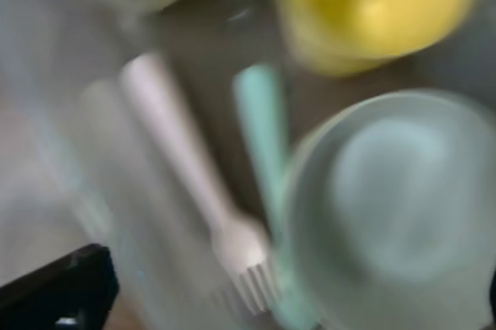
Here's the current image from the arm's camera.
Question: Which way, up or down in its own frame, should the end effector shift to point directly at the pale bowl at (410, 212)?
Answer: down

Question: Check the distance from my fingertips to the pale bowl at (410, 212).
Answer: approx. 125 millimetres

